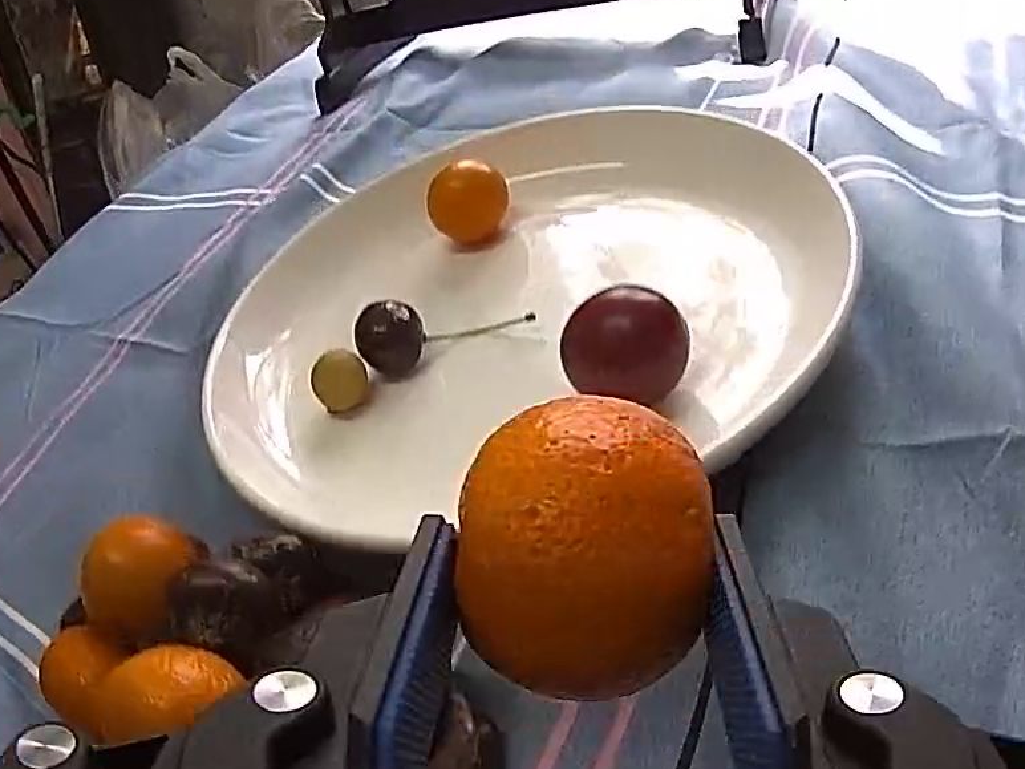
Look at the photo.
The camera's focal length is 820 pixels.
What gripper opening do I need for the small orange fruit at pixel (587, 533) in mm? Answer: 35 mm
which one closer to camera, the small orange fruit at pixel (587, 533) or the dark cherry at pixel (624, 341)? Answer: the small orange fruit
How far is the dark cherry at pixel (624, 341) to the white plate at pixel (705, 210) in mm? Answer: 116 mm
